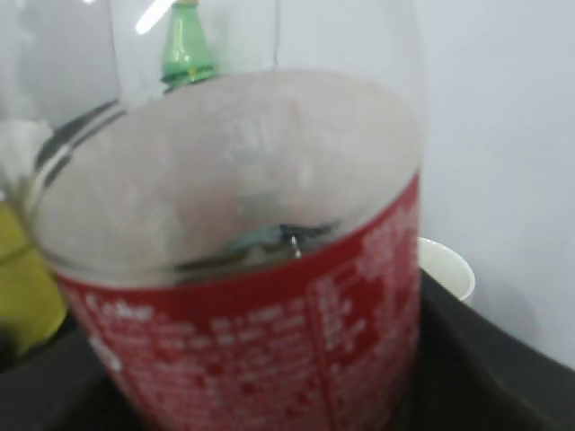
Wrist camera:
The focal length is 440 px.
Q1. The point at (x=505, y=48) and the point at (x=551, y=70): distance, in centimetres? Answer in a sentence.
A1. Going straight from the point at (x=505, y=48) to the point at (x=551, y=70) covers 4 cm.

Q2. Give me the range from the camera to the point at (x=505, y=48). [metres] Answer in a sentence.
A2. Measured from the camera, the point at (x=505, y=48) is 0.35 m away.

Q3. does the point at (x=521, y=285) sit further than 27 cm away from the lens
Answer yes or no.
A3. Yes.

